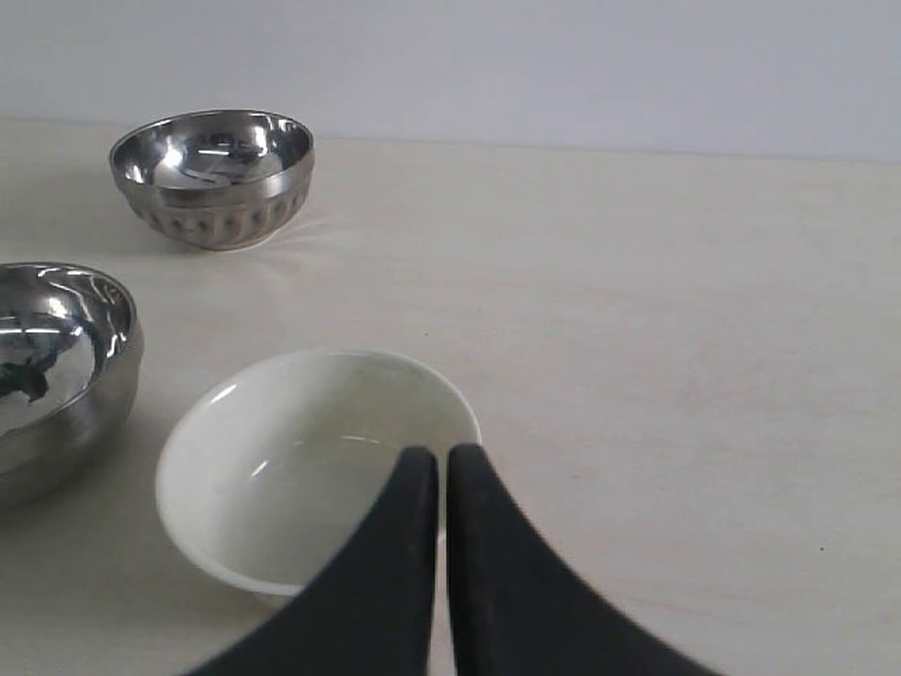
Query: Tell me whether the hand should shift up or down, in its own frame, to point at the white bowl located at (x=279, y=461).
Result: Down.
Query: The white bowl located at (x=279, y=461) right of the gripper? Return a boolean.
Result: False
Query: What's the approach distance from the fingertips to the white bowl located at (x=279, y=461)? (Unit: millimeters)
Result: 196 mm.
